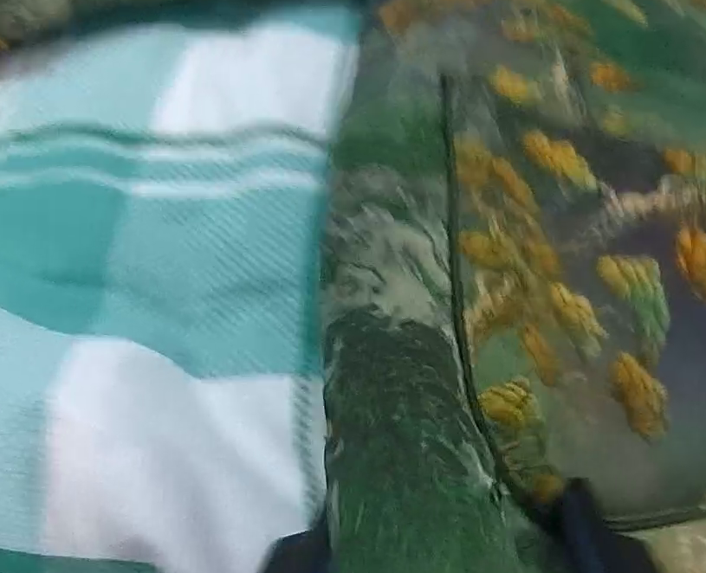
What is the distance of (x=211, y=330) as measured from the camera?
0.543 ft

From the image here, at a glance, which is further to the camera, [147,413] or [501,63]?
[501,63]

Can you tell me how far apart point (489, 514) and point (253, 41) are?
0.229 metres

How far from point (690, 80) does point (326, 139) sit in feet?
0.598

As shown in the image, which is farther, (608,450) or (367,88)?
(367,88)

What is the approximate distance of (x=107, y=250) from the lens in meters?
0.179

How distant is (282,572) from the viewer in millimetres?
83

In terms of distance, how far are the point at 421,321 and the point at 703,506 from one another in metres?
0.092

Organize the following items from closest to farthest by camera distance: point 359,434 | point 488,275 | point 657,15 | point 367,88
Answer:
point 359,434 → point 488,275 → point 367,88 → point 657,15

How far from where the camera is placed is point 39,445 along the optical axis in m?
0.132

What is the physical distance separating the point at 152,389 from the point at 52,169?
11.1cm

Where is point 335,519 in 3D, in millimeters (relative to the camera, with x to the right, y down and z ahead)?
(-5, 45, 98)

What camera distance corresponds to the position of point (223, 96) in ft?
0.718

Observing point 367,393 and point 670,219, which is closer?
point 367,393

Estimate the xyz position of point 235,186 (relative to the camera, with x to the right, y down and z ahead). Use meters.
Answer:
(-0.045, -0.038, 0.196)

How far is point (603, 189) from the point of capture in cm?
16.5

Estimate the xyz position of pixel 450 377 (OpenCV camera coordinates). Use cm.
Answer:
(2.2, 2.0, 11.7)

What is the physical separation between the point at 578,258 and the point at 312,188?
97mm

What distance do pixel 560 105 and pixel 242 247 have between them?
0.129 m

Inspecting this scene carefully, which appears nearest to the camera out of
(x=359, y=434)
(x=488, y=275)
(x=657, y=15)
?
(x=359, y=434)

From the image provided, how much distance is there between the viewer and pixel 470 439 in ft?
0.353

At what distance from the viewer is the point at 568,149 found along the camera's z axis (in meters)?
0.174

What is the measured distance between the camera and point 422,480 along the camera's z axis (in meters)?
0.100
